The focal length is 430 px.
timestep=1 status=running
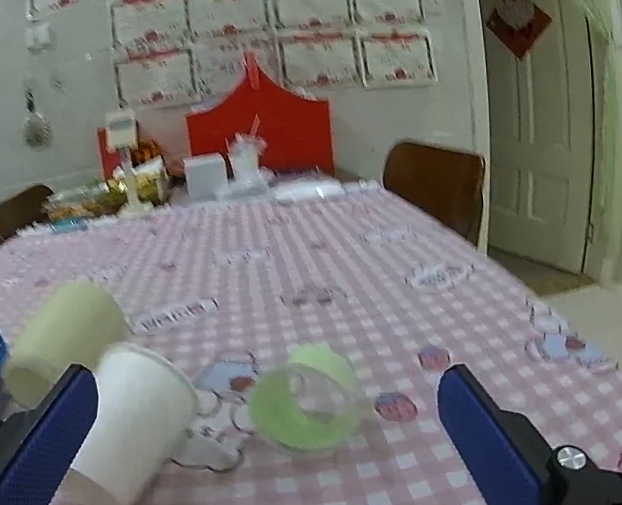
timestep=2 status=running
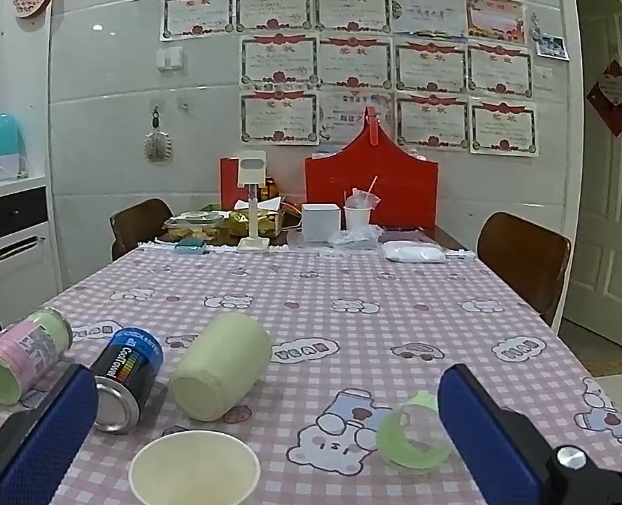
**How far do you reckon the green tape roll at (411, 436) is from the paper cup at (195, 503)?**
0.6 ft.

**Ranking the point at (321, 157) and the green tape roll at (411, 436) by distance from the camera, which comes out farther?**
The point at (321, 157).

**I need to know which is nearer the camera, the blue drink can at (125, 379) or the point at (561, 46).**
The blue drink can at (125, 379).

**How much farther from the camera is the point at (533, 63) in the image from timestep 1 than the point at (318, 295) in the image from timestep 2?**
3.8 ft.

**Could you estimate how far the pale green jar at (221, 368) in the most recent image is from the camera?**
1.2 ft.

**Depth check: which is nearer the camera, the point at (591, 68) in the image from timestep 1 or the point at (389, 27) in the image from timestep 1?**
The point at (389, 27) in the image from timestep 1.

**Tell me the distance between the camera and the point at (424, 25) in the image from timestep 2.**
4.3 ft.

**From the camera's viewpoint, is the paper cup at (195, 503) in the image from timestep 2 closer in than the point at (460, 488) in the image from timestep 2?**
Yep.

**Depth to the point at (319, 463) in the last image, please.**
1.1 ft.

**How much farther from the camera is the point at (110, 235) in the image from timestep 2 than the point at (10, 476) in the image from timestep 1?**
4.9 ft.

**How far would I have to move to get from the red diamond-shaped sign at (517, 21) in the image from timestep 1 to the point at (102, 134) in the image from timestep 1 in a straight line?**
6.8 ft.

